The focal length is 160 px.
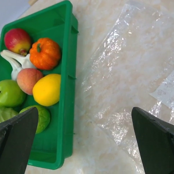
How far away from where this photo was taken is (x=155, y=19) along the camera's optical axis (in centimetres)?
32.6

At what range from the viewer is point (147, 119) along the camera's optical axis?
11.0cm

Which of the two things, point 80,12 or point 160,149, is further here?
point 80,12

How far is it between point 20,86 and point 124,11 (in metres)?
0.310

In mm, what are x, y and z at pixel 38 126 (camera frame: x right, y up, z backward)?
(-106, -87, -342)

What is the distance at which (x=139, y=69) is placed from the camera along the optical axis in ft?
1.039

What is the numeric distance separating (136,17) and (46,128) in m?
0.334

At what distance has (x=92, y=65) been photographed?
1.217 ft

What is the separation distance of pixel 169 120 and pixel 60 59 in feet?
0.941

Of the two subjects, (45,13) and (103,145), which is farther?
(45,13)

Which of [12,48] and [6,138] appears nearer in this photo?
[6,138]

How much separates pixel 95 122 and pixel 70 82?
10.5 cm

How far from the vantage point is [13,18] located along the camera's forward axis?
58.5cm

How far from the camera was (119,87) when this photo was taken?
1.074 ft

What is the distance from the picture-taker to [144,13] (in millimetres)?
341

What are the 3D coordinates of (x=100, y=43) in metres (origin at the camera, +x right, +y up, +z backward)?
(0.033, 0.103, -0.374)

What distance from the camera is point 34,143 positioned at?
39.0 centimetres
